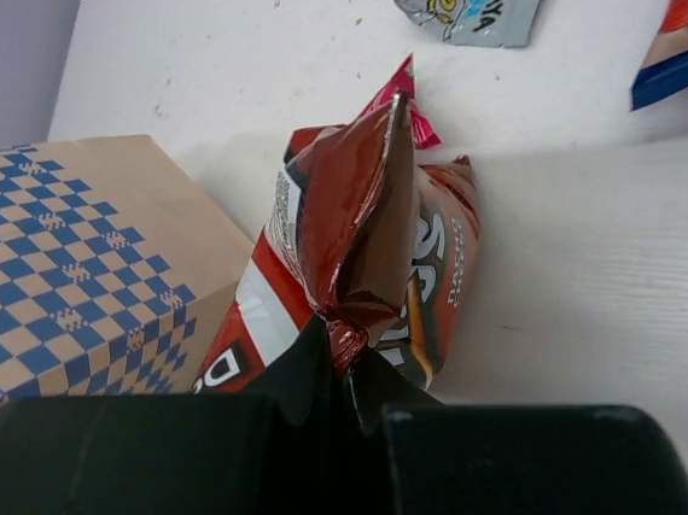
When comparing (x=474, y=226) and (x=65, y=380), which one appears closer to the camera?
(x=65, y=380)

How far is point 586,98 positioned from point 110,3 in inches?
26.58

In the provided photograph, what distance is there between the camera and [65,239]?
243 mm

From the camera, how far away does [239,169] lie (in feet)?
1.336

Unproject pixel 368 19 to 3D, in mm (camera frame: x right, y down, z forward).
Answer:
(18, -178, 351)

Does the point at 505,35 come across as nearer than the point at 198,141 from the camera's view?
Yes

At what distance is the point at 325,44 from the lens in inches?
14.73

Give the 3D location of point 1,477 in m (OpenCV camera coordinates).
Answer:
(-0.023, 0.015, 0.031)

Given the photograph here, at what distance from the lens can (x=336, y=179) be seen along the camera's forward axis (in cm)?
10.2

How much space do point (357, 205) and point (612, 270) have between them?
0.179 m

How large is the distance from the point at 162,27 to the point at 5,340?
477 millimetres

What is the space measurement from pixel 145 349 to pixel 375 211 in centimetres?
18.5

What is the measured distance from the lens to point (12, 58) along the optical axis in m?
0.692

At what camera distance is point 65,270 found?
8.97 inches

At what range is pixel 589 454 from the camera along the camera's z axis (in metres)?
0.032

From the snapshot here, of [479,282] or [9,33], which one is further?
[9,33]

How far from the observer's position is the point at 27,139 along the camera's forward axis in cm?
71.3

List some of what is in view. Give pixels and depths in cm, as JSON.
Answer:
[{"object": "checkered bag wall", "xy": [52, 282], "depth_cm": 21.9}]
